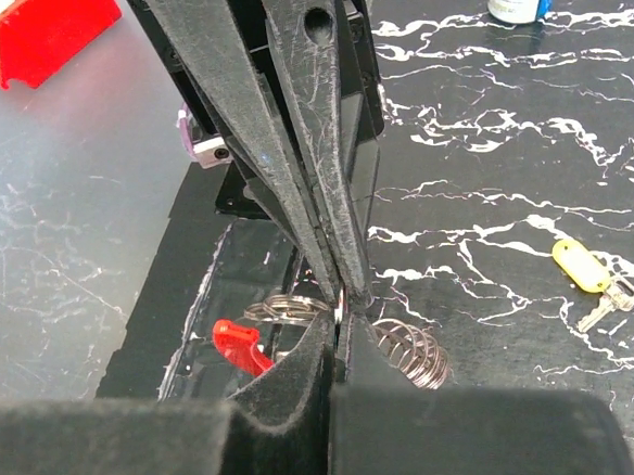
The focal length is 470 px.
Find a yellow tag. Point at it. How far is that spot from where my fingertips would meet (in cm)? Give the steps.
Where the fingertips would meet: pixel (339, 321), depth ≈ 14.9 cm
Yellow tag: pixel (575, 260), depth ≈ 34.4 cm
Ahead = object depth - fingertip depth = 34.4 - 14.9 = 19.5 cm
Right of the fingertips ≈ 16.3 cm
Down from the fingertips ≈ -2.1 cm
Straight-line distance = √(ahead² + right² + down²) = √(19.5² + 16.3² + (-2.1)²) = 25.5 cm
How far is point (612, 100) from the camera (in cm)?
42.0
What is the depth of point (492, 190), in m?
0.39
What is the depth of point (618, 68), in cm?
43.6
